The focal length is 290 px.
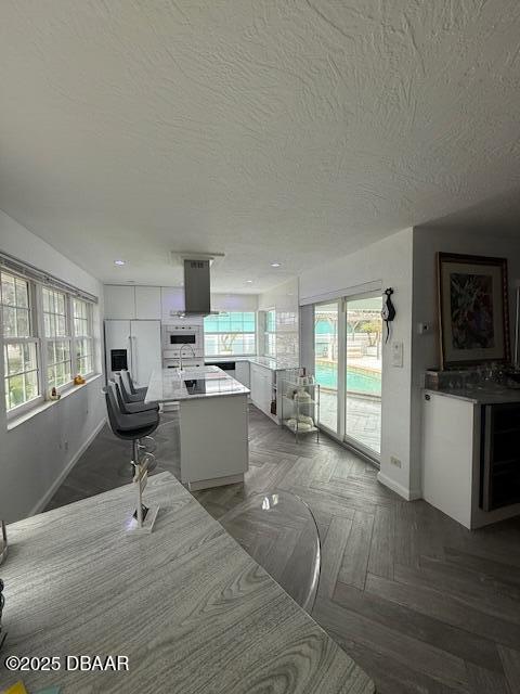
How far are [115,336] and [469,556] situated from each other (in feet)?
18.5

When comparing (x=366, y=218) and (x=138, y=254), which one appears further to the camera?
(x=138, y=254)

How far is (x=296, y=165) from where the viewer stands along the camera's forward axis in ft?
5.24

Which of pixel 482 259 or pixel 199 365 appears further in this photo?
pixel 199 365

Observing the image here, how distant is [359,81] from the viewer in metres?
1.06

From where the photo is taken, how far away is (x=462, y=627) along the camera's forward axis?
1545 mm

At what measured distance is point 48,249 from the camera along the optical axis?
3.02 m

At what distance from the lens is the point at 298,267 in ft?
13.7

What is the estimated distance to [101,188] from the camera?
72.5 inches

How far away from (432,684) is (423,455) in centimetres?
165

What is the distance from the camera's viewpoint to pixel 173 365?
6023mm

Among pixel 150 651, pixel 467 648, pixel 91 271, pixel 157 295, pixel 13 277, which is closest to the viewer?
pixel 150 651

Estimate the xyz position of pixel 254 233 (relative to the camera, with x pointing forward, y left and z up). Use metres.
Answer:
(2.74, 0.06, 1.06)

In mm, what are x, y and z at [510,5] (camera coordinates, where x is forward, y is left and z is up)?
(823, -705, 958)

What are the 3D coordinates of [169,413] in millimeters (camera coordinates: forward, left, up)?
(5758, 1778, -1310)

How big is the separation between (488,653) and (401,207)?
2.61 m

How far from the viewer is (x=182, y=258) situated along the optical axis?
3447mm

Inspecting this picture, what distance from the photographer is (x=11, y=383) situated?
96.1 inches

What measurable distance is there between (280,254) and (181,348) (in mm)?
3336

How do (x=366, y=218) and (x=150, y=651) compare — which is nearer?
(x=150, y=651)

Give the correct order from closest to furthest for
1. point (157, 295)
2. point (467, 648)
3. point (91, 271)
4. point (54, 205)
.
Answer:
point (467, 648) → point (54, 205) → point (91, 271) → point (157, 295)

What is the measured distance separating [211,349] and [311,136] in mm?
5881

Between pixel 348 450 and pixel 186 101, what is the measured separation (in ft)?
12.6
